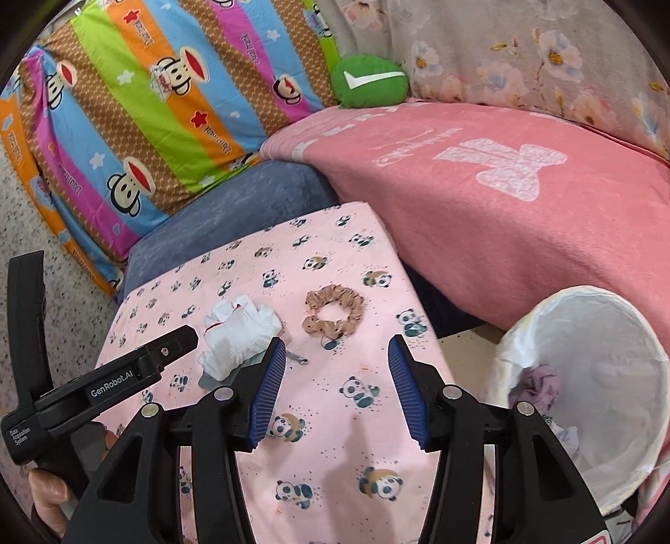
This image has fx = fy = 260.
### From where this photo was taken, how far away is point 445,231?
The distance from the camera to point 445,231 is 401 mm.

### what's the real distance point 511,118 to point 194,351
The real-world distance between point 511,118 and point 194,351 is approximately 943 mm.

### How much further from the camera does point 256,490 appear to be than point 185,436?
Relative to the camera, point 256,490 is deeper than point 185,436 by 111 mm.

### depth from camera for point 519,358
Relative to the camera, point 519,358 sits at a depth of 176 mm.

